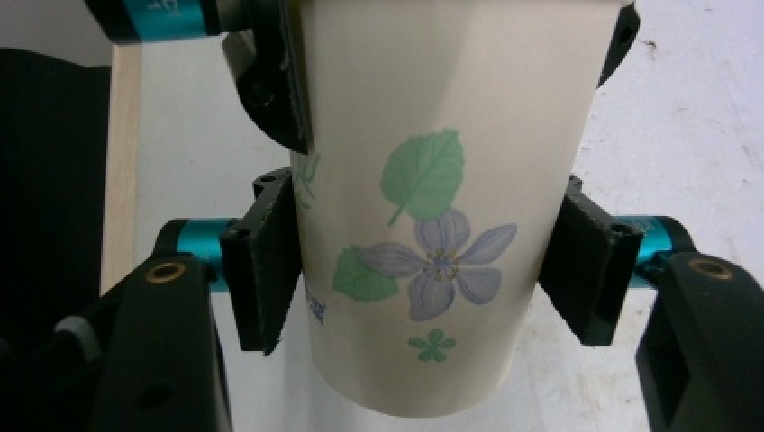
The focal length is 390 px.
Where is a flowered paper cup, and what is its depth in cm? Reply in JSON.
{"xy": [453, 81], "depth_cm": 5.0}
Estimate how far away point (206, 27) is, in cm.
5.3
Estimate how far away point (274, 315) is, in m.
0.07
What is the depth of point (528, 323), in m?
0.16
